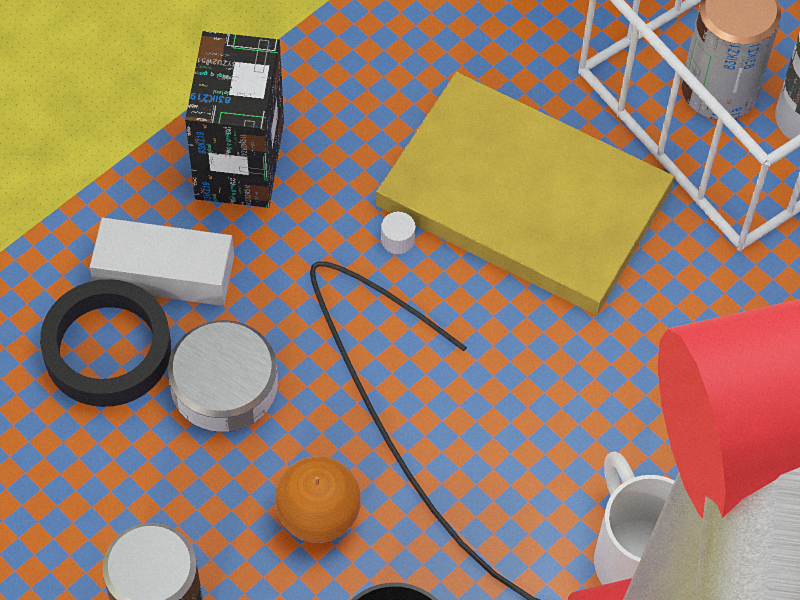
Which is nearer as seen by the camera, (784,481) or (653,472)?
(784,481)

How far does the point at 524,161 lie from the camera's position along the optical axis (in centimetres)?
184.4

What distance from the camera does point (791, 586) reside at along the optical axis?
103.3 cm

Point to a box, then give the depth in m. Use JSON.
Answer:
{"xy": [235, 118], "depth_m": 1.740}

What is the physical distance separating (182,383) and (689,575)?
59.6 centimetres

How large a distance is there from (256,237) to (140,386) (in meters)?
0.17

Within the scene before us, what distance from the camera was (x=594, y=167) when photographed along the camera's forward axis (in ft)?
6.05

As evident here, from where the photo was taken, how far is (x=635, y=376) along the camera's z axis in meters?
1.78

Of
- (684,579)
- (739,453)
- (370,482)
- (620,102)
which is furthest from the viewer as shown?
(620,102)

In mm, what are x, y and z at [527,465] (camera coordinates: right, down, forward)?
(100, 129, 1741)

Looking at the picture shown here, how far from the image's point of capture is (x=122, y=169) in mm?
1861

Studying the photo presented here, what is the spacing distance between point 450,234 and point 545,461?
20.9 centimetres

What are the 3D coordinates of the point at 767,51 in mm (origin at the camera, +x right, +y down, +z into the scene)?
(300, -203, 1818)

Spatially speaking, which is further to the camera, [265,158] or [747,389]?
[265,158]

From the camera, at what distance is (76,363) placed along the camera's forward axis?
69.91 inches

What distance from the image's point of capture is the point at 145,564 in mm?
1567

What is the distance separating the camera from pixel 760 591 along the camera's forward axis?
1035 mm

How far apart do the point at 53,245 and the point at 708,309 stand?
0.54 m
